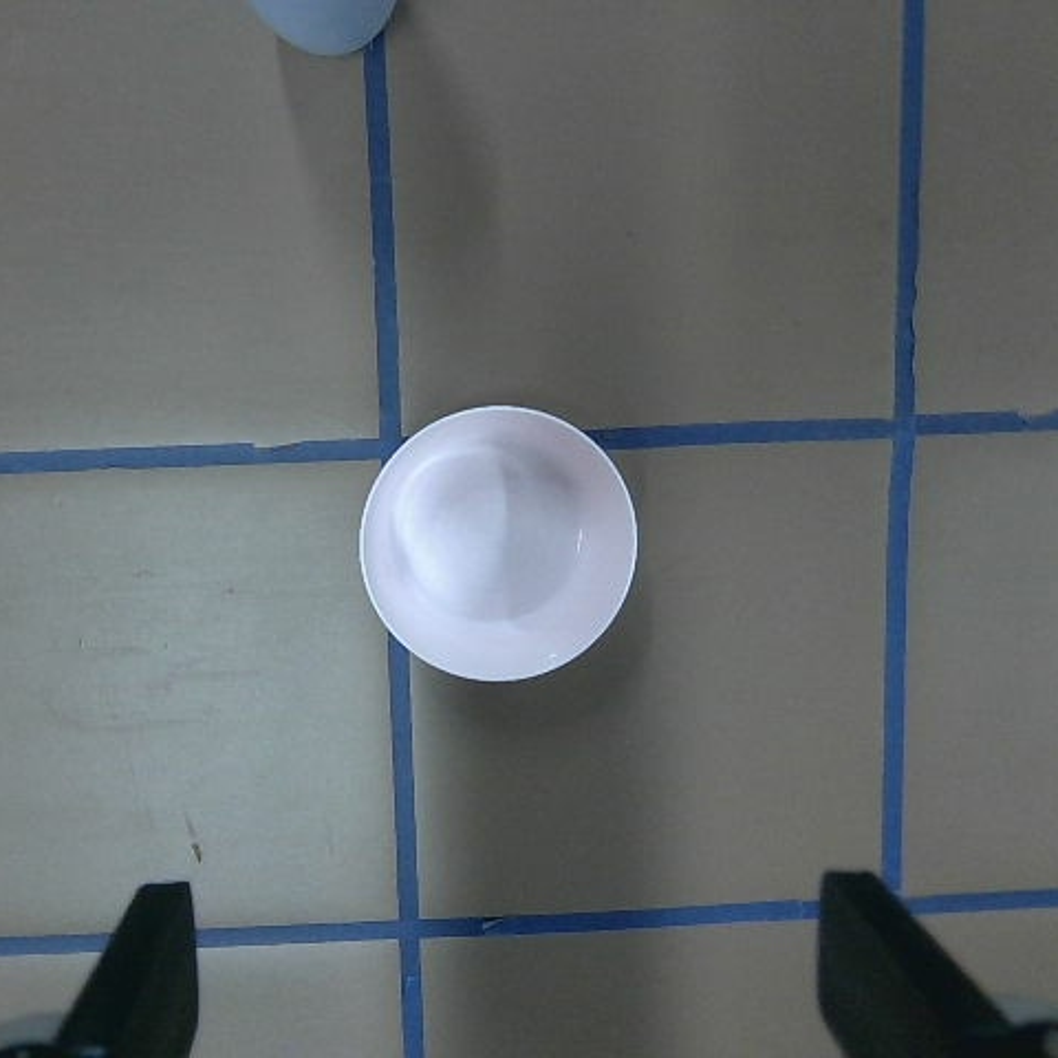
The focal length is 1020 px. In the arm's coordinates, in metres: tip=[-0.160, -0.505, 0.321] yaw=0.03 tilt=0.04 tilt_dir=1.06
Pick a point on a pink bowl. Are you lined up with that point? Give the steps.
Pink bowl: at (499, 541)
Spot straight below the gripper: (439, 600)
Gap right in the image ≈ 0.029 m
Gap up in the image ≈ 0.028 m
Image right, in the arm's axes = (cos(yaw), sin(yaw)) = (cos(0.03), sin(0.03)) = (1.000, 0.030)
Image up, in the arm's axes = (-sin(yaw), cos(yaw)) = (-0.030, 1.000)
Move = gap right * image right + gap up * image up = 0.029 * (1.000, 0.030) + 0.028 * (-0.030, 1.000) = (0.028, 0.029) m
Goal = tip + move = (-0.160, -0.505) + (0.028, 0.029) = (-0.132, -0.476) m
Length of the move = sqrt(0.028^2 + 0.029^2) = 0.040 m
Lined up (within 0.02 m)? 0.040 >= 0.02, so no
